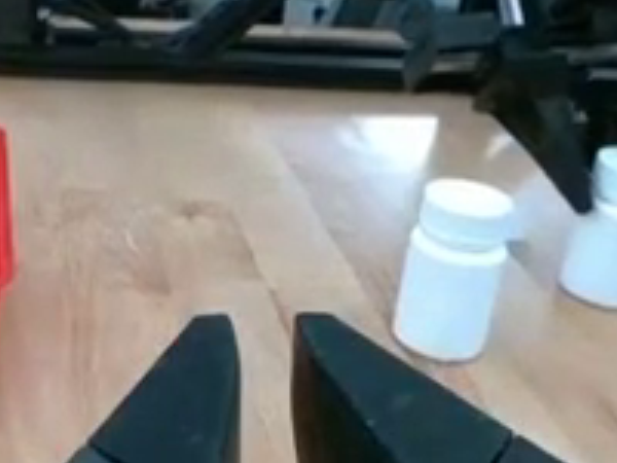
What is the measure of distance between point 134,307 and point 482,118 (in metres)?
0.387

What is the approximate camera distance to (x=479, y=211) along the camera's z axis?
420 millimetres

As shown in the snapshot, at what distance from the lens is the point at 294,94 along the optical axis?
29.61 inches

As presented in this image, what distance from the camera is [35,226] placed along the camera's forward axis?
502 mm

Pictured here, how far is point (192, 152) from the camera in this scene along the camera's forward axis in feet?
2.044

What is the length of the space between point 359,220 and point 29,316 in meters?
0.208

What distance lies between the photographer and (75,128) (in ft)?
2.063

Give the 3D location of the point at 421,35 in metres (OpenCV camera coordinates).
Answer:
(0.051, -0.093, 0.481)

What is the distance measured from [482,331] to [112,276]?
16.9 cm

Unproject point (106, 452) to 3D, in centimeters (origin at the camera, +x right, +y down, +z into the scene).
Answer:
(-1.5, 1.6, 7.3)

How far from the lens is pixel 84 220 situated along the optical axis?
1.697ft

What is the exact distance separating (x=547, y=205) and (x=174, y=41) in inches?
11.58

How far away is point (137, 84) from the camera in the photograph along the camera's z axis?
0.721m

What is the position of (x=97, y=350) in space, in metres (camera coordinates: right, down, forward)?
(-0.089, 0.049, 0.413)

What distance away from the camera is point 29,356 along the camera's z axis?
15.76 inches

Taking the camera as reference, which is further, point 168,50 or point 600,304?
point 168,50

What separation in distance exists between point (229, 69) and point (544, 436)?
41.8cm

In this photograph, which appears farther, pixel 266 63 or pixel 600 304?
pixel 266 63

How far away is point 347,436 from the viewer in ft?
0.281

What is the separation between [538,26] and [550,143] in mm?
57
